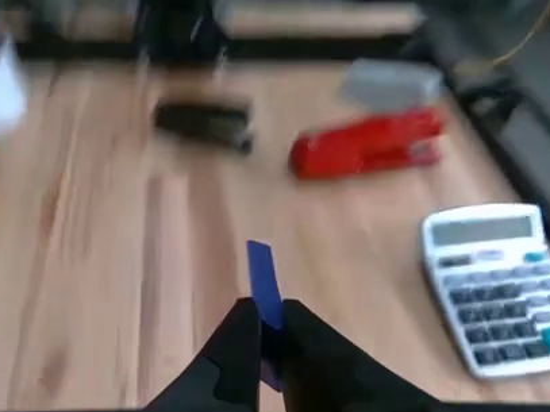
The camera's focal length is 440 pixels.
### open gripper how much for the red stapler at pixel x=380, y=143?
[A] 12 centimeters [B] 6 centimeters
[B] 6 centimeters

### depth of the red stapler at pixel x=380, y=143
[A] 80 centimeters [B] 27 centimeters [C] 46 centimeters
[C] 46 centimeters

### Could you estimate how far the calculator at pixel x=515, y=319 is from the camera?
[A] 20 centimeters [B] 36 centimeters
[B] 36 centimeters

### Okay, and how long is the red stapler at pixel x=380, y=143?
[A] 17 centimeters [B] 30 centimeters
[A] 17 centimeters

